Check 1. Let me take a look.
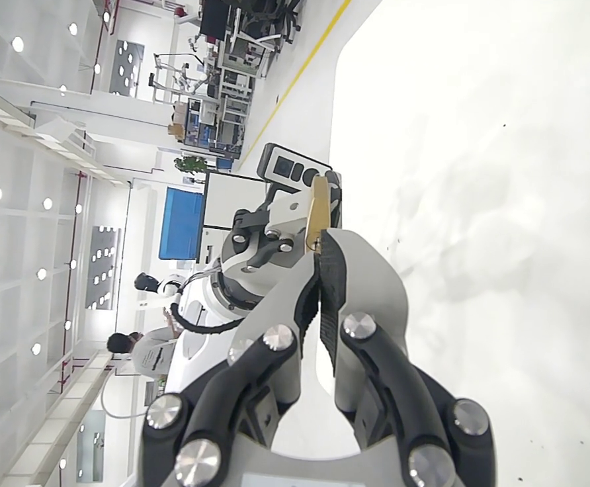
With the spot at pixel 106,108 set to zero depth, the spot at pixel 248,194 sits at -9.3 ft.
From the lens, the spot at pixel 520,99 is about 0.7 ft away.
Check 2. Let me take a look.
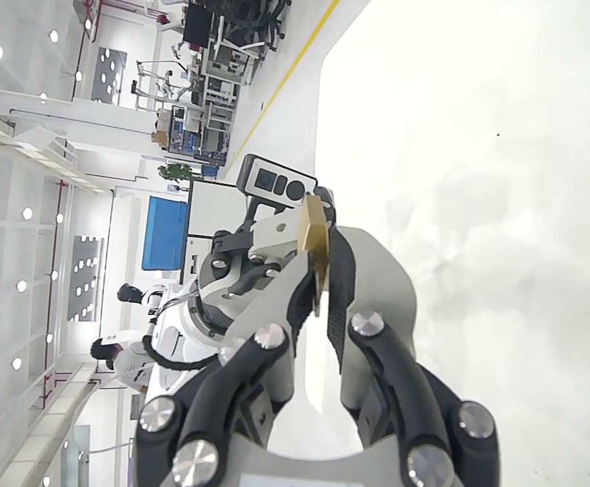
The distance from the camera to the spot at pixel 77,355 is 19.1 ft.
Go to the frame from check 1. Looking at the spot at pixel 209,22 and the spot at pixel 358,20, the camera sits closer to the spot at pixel 358,20.
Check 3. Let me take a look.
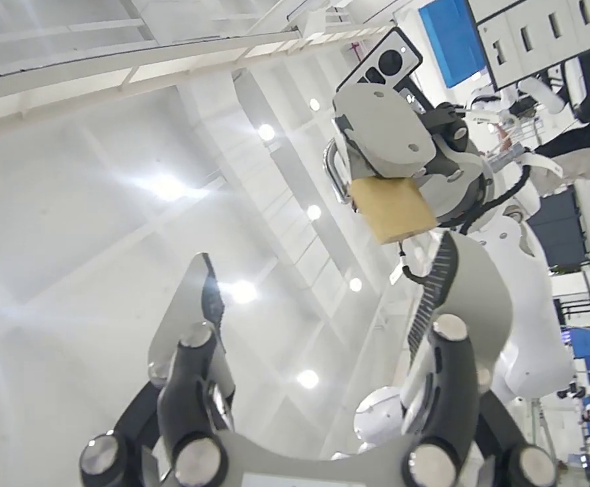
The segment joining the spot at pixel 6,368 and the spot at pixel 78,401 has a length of 2.1 ft.
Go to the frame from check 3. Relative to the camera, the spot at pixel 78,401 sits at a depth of 8.7 ft.
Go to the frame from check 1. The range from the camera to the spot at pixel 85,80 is 19.0 ft.
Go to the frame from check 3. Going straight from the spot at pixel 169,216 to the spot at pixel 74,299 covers 4.2 ft.
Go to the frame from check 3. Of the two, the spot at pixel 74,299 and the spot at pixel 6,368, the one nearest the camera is the spot at pixel 6,368.
